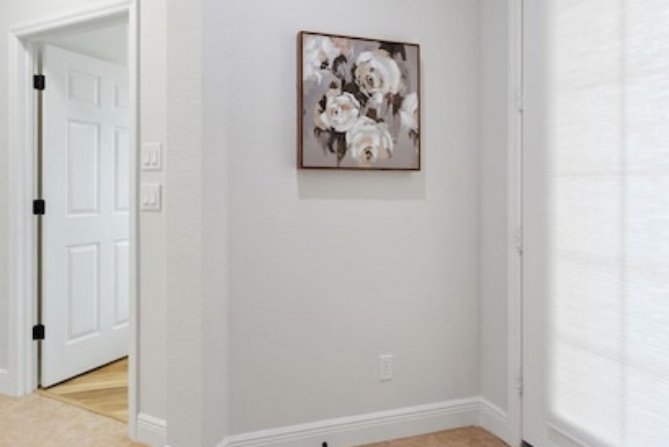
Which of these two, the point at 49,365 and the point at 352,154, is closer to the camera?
the point at 352,154

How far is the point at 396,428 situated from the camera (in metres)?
2.43

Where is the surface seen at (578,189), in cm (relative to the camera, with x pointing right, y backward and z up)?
(93, -207, 14)

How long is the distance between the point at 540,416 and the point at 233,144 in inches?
66.9

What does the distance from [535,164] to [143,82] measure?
1.77 m

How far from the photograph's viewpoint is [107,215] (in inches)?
123

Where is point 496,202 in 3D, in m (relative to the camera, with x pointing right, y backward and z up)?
(0.74, -2.45, 0.11)

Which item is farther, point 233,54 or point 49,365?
point 49,365

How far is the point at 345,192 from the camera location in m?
2.27

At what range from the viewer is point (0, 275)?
8.87 ft

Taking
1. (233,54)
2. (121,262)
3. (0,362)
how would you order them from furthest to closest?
(121,262)
(0,362)
(233,54)

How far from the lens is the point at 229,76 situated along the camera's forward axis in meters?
2.00

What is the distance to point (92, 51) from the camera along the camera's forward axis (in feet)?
9.77

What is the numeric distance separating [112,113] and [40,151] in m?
0.62

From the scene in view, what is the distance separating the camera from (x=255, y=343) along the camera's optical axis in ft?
7.06

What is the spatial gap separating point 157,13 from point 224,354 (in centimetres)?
153

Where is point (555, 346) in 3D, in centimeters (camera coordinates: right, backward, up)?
(88, -221, -49)

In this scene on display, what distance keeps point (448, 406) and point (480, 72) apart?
1598 mm

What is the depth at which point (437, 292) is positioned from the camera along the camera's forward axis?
2499mm

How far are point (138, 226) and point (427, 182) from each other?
1359 millimetres

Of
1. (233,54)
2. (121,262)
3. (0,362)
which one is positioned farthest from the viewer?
(121,262)

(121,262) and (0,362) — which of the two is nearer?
(0,362)

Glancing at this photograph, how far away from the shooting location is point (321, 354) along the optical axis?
2280mm
